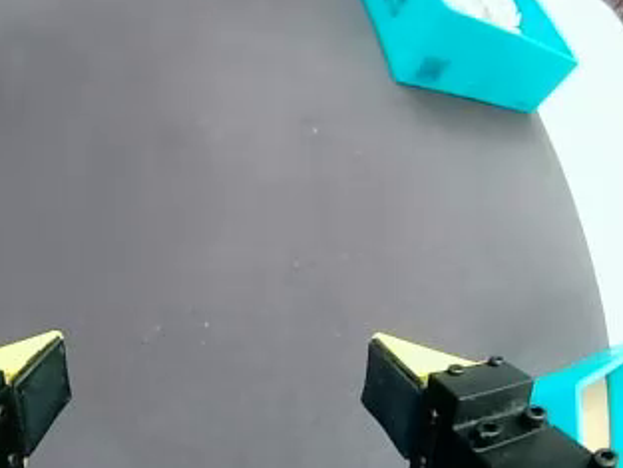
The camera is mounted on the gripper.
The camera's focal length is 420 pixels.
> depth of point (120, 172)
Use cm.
35.4 cm
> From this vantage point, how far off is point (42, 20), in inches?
15.1 in
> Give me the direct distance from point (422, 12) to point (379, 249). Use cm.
30.1 cm
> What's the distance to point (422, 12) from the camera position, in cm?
46.6 cm
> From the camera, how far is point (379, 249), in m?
0.424 m
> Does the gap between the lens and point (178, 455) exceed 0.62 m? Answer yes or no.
No
